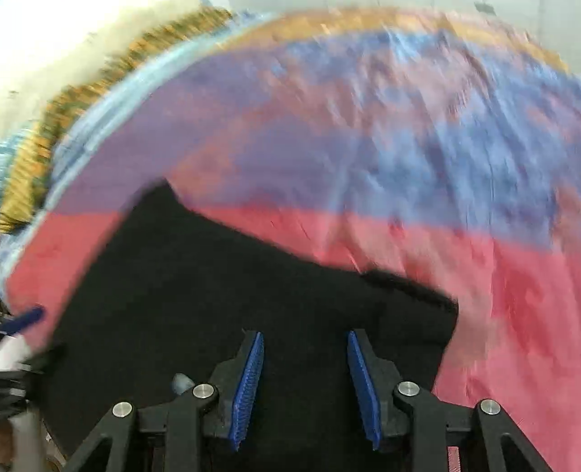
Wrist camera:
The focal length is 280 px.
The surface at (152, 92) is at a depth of 65.3 cm.
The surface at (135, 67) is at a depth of 83.8 cm.
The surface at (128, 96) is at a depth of 67.3 cm.
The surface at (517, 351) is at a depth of 11.2 cm.
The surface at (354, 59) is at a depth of 43.1 cm.
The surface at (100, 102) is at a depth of 65.1 cm.
